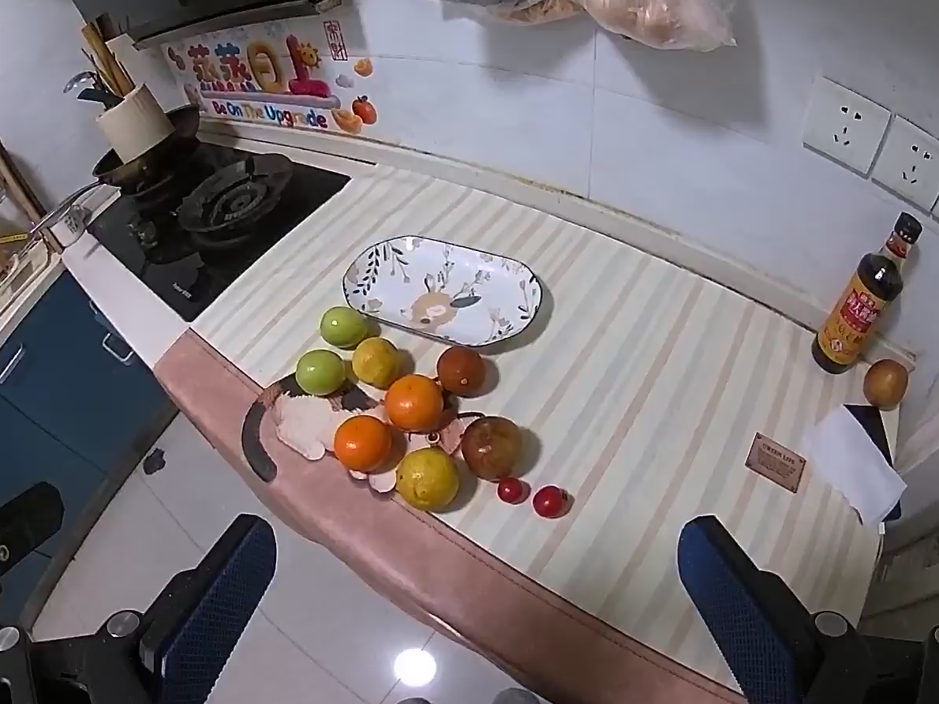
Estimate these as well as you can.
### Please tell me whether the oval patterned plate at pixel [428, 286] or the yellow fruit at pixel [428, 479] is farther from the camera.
the oval patterned plate

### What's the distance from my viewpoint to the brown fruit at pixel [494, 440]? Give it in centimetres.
48.0 centimetres

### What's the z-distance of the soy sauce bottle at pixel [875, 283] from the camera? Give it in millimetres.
408 millimetres

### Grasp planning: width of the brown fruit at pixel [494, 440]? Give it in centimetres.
6.0 centimetres

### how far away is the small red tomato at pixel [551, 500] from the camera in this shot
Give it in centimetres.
47.3 centimetres

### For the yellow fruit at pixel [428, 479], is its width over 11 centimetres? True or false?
false

